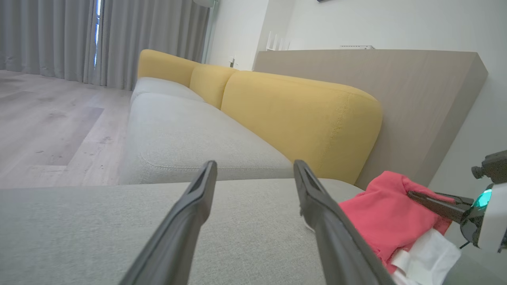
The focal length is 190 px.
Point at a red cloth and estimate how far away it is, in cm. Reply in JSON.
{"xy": [391, 220], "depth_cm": 28.6}
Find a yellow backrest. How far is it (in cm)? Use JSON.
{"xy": [315, 118], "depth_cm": 75.6}
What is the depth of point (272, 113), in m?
0.991
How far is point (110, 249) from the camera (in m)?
0.195
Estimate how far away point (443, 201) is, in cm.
28.4
